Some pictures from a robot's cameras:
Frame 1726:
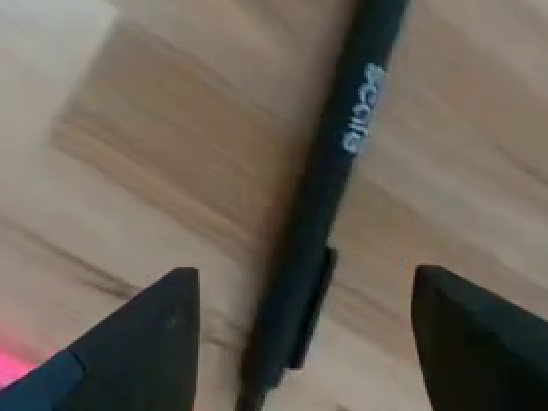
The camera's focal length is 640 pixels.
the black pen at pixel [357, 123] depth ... 132 mm.
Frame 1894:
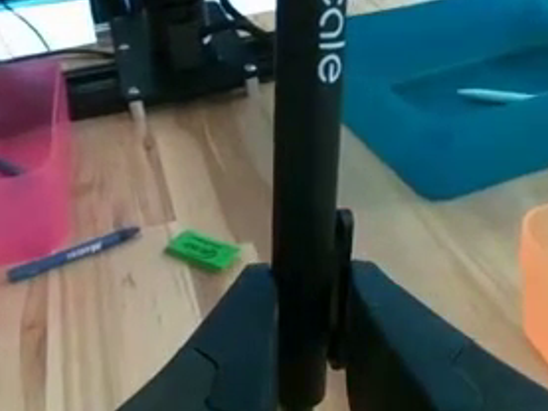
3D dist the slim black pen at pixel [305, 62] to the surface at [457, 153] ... 347 mm.
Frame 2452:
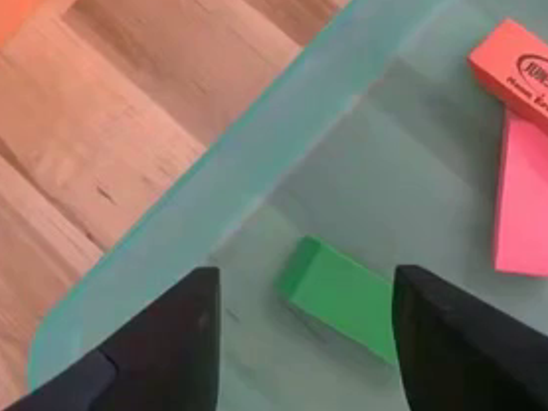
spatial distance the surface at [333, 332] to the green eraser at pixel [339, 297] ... 15 mm.
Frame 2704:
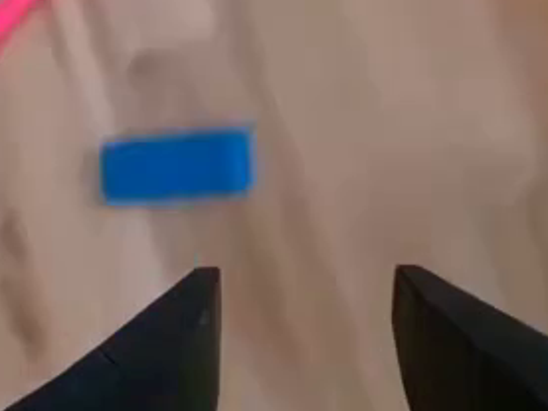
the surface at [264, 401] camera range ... 211 mm.
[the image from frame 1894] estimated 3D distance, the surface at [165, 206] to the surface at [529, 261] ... 248 mm.
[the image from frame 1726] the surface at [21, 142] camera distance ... 136 mm.
